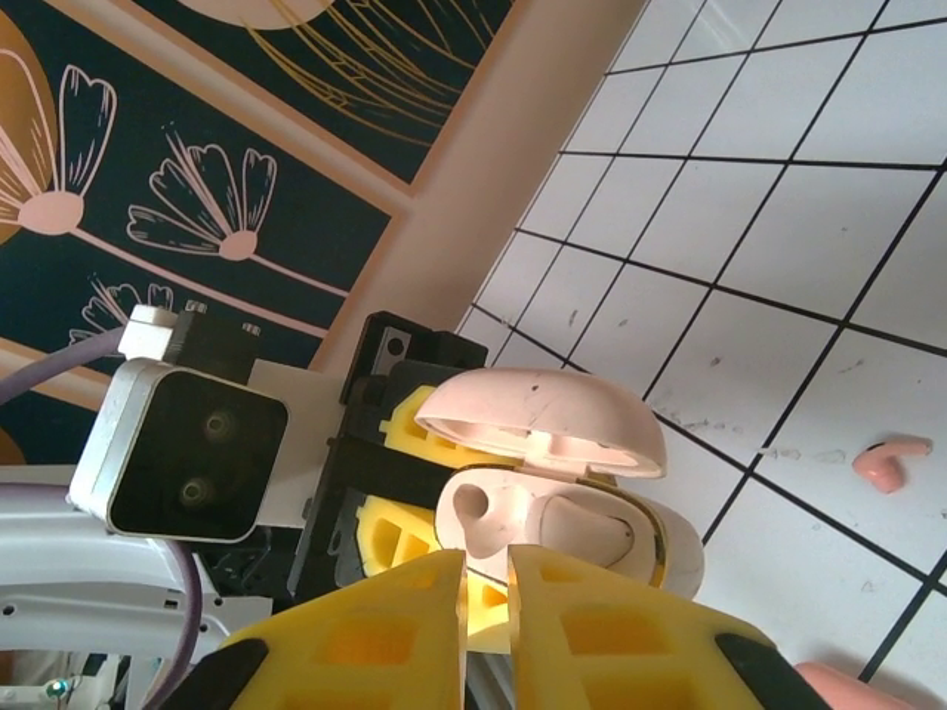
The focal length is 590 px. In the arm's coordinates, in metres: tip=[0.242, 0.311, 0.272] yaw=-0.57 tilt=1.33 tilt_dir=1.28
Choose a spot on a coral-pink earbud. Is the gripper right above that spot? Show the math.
Coral-pink earbud: pixel (876, 465)
Going straight down, the gripper lands: right of the picture
Gap right in the picture ≈ 0.013 m (as if seen from straight overhead; perspective puts the point's pixel left of the landing spot)
Gap up in the picture ≈ 0.114 m
Picture right, in the arm's axes = (cos(yaw), sin(yaw)) = (cos(-0.57), sin(-0.57)) = (0.842, -0.540)
Picture up, in the arm's axes = (-sin(yaw), cos(yaw)) = (0.540, 0.842)
Move = gap right × picture right + gap up × picture up = 0.013 × (0.842, -0.540) + 0.114 × (0.540, 0.842) = (0.073, 0.089) m
New position = tip + move = (0.242, 0.311) + (0.073, 0.089) = (0.315, 0.400) m
Distance to move = √(0.073² + 0.089²) = 0.115 m
Lined up (within 0.02 m)? 0.115 ≥ 0.02, so no
